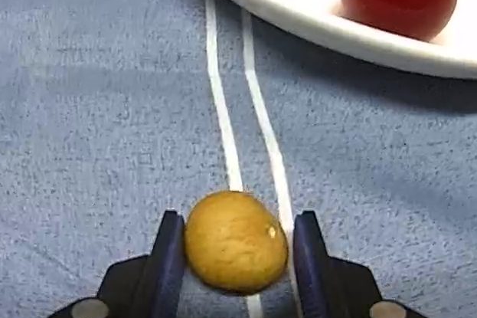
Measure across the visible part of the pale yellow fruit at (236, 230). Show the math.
Physical size ≈ 2.6 cm
Edges: (236, 191), (236, 292)
Size in the image = 292 − 191 = 101 px
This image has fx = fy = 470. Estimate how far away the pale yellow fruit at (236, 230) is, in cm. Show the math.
Distance from the camera = focal length × physical size ÷ size in the image = 470 × 2.6 ÷ 101 = 12.1 cm
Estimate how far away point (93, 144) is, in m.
0.14
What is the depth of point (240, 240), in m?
0.11
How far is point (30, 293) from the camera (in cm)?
11.5
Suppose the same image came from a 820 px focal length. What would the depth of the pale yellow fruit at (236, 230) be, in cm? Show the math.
Distance from the camera = focal length × physical size ÷ size in the image = 820 × 2.6 ÷ 101 = 21.1 cm
